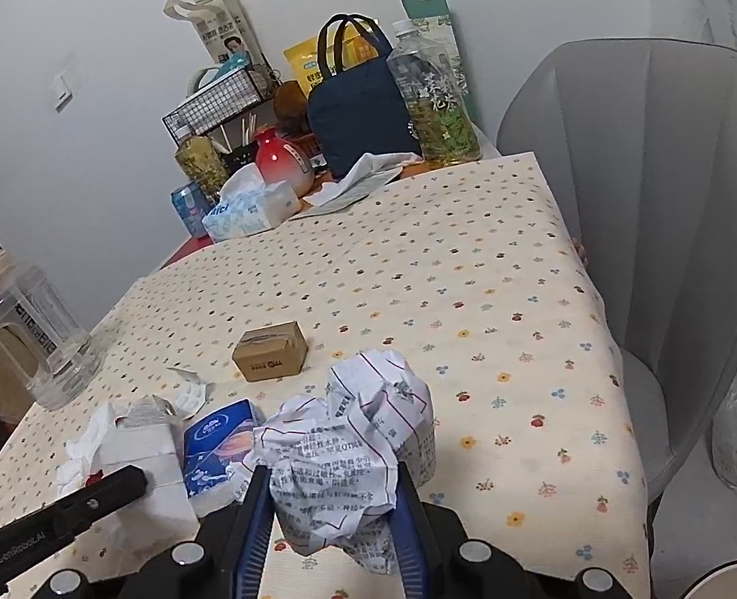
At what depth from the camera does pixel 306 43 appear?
0.736m

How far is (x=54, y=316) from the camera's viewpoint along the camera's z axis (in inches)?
16.09

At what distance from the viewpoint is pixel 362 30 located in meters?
0.620

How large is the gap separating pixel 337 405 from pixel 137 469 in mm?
155

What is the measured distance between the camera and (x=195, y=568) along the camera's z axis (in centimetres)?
6.2

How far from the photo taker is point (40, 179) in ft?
3.724

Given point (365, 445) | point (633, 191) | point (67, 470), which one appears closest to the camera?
point (365, 445)

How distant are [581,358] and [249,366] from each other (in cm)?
22.4

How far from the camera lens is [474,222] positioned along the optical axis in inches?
15.96

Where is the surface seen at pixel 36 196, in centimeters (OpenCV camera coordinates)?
(-121.0, -44.8, 117.4)

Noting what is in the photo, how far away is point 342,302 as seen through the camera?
358 mm

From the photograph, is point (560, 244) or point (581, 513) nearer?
point (581, 513)

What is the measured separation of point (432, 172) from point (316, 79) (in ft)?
1.334

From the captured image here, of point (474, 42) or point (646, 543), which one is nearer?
point (646, 543)

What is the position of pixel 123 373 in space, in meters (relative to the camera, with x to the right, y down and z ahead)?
(-0.277, 0.076, 0.412)

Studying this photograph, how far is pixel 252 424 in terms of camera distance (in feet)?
0.783

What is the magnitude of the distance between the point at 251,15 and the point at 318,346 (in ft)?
3.119

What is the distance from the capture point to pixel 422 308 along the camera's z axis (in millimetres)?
309

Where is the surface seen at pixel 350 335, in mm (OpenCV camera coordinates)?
(-14, 27, 312)

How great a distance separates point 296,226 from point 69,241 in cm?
121.6

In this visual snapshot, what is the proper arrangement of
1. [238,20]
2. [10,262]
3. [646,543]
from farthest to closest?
[238,20] → [10,262] → [646,543]

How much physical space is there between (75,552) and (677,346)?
2.211 feet

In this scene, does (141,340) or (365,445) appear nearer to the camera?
(365,445)
